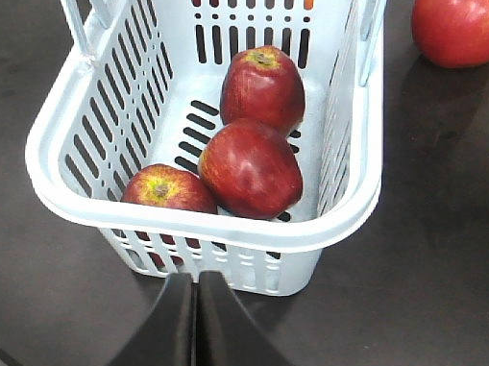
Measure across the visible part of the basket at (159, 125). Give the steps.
Real size ≈ 20.1 cm
Endpoints: (35, 119), (382, 137)
Apparent size = √((382 - 35)² + (137 - 119)²) = 347 px
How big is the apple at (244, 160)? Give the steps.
Real size ≈ 7.7 cm
Endpoints: (223, 128), (280, 212)
Apparent size = √((280 - 223)² + (212 - 128)²) = 102 px
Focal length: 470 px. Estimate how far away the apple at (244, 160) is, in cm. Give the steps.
Depth = focal length · real size / apparent size = 470 · 7.7 / 102 = 35.5 cm
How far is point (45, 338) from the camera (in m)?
0.369
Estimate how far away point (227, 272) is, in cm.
32.6
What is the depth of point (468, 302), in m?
0.353
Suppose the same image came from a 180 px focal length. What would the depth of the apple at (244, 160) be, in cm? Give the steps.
Depth = focal length · real size / apparent size = 180 · 7.7 / 102 = 13.6 cm
